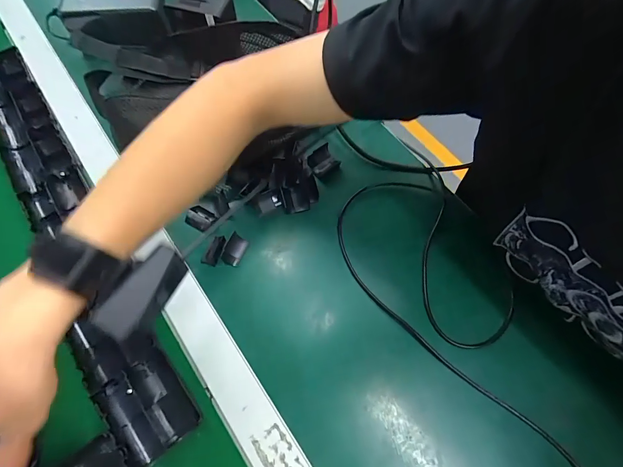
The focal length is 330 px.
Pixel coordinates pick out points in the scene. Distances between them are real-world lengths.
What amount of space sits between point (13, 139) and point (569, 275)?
60.5 centimetres

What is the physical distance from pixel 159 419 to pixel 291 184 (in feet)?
0.877

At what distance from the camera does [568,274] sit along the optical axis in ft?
0.896

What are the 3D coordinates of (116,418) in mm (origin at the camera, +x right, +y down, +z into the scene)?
(-170, 162, 291)

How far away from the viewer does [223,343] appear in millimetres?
331

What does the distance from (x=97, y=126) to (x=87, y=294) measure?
0.294 meters

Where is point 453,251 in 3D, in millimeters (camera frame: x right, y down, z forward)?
(154, 20, 360)

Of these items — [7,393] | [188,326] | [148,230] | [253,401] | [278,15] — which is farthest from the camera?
[278,15]

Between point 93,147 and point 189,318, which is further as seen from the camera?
point 93,147

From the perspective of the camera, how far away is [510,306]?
339mm

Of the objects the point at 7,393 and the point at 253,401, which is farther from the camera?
the point at 253,401

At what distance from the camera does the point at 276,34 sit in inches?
17.15

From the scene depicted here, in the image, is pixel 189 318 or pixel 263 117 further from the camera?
pixel 189 318

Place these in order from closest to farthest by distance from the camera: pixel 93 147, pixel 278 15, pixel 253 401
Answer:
pixel 253 401 → pixel 93 147 → pixel 278 15

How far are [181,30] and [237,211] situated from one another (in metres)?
0.250

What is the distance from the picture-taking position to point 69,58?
1.563 feet

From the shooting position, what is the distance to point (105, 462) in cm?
28.3

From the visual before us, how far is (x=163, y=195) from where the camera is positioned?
26.8 cm

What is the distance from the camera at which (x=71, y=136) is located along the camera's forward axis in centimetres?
43.5

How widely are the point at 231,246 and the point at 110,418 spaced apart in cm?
18.5

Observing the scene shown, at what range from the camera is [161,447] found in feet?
0.938

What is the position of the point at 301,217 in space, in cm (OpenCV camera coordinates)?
(-1.2, -1.9, 39.8)

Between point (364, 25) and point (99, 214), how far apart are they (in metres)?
0.235
